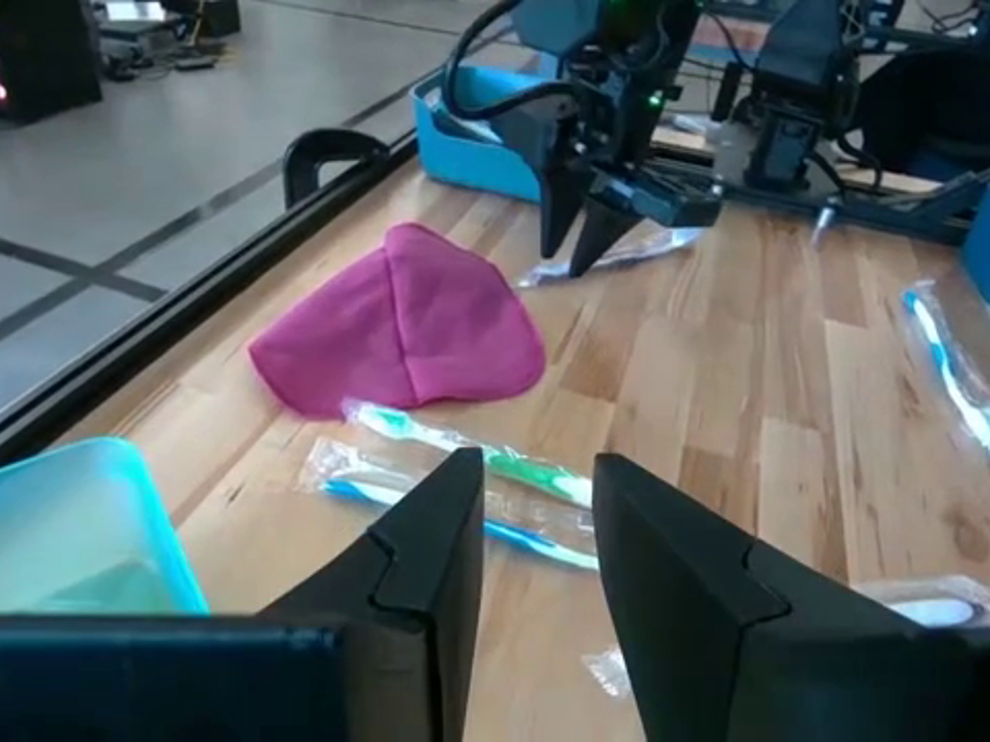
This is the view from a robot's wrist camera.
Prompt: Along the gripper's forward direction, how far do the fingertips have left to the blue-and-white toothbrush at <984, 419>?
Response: Around 28.5 cm to go.

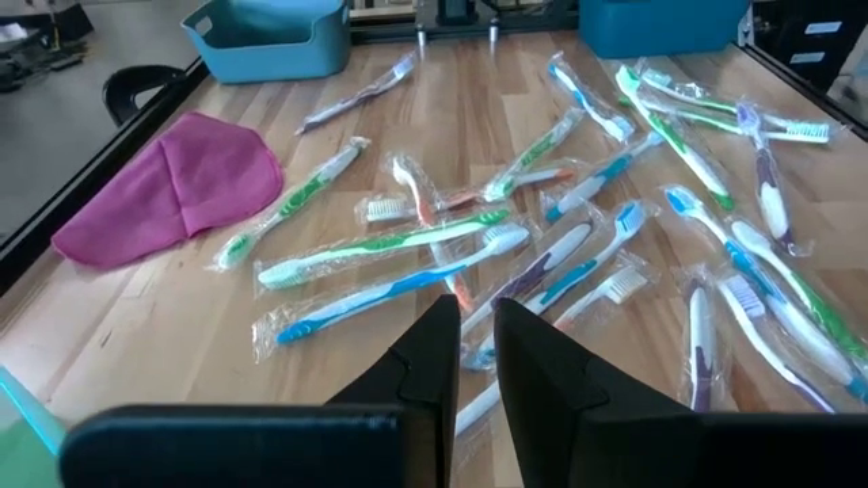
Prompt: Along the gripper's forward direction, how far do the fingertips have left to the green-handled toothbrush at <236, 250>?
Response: Around 22.5 cm to go.

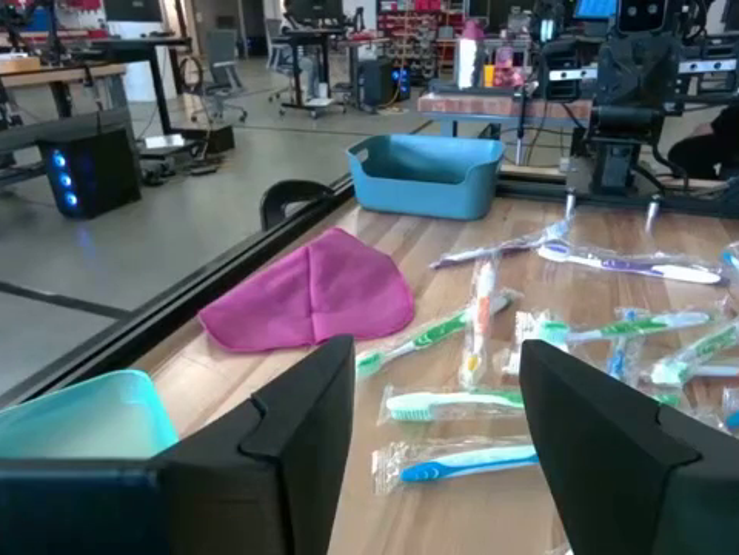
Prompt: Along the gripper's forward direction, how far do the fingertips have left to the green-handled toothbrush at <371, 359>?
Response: Around 24.3 cm to go.

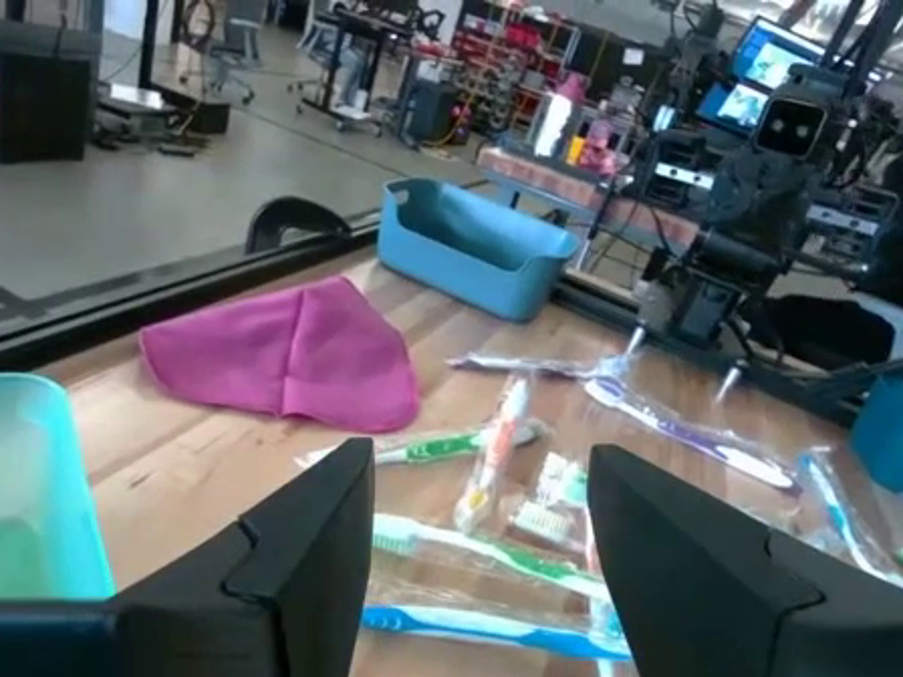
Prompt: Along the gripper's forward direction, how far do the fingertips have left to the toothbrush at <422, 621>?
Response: Around 13.7 cm to go.

